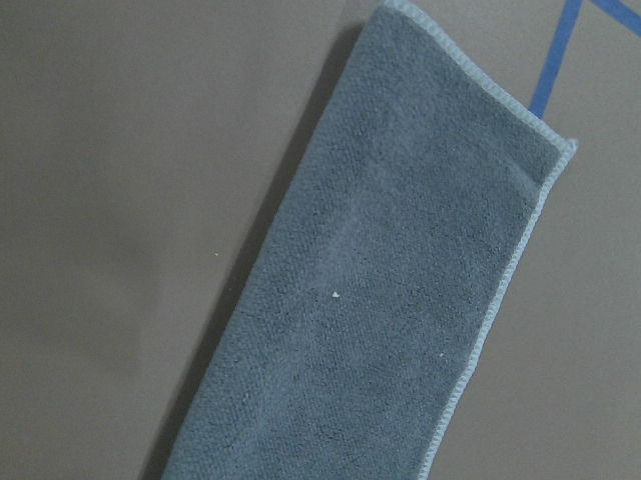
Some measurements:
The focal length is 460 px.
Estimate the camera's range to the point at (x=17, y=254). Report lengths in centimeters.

That's 17.4 cm.

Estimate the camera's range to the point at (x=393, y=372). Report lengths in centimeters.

That's 22.2 cm.

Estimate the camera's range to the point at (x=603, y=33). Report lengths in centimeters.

That's 25.1 cm.

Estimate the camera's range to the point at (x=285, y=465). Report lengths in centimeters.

That's 20.9 cm.

